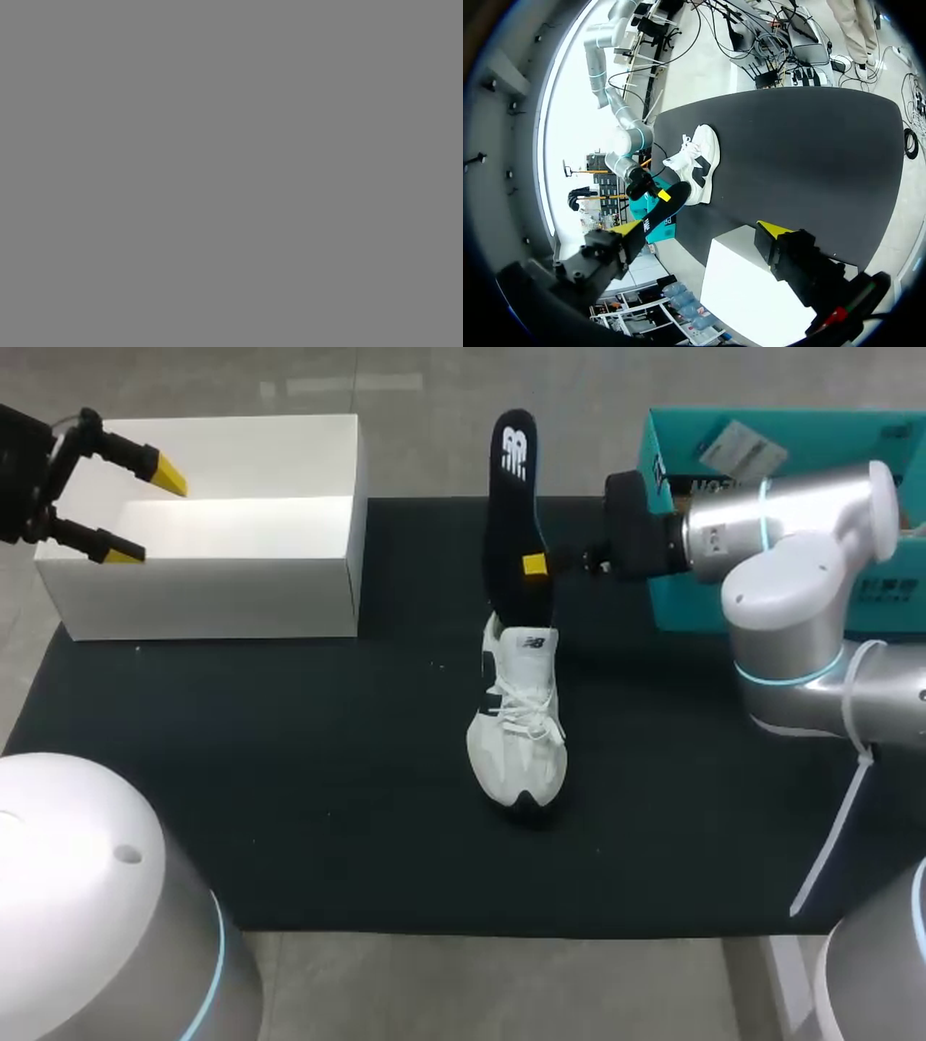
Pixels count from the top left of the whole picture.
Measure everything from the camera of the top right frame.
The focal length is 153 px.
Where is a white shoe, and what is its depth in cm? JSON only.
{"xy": [696, 155], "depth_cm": 49.7}
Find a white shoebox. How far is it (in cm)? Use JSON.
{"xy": [741, 293], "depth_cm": 25.4}
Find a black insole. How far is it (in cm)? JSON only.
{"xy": [657, 217], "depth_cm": 45.7}
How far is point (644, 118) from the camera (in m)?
3.335
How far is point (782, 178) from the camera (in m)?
0.340
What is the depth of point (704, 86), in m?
1.768
